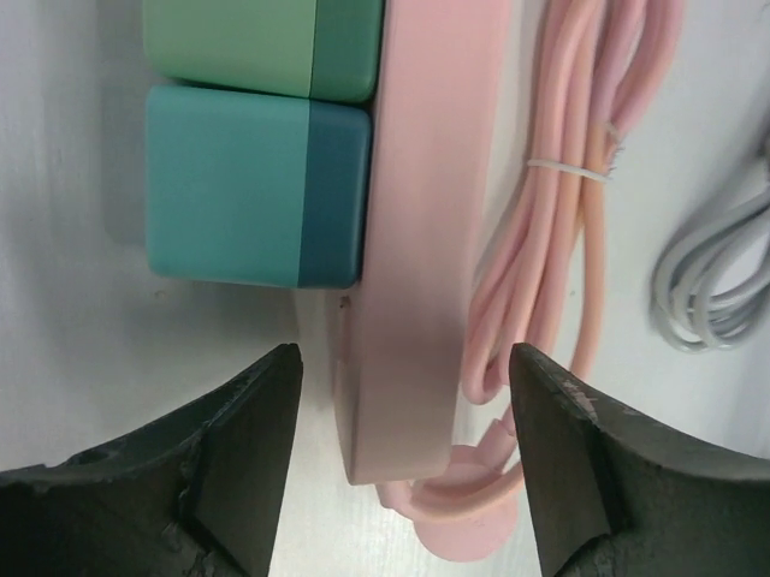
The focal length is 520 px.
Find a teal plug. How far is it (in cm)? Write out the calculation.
Position in the image: (255, 155)
Opposite edges: (147, 179), (365, 197)
Size in pixels = sqrt((365 - 147)**2 + (197 - 179)**2) = 219 px
Actual size ~ 4.4 cm
Depth = focal length * actual size / size in pixels = 520 * 4.4 / 219 = 10.4 cm
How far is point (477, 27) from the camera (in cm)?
10.8
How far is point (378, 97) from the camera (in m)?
0.108
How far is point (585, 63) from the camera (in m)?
0.173
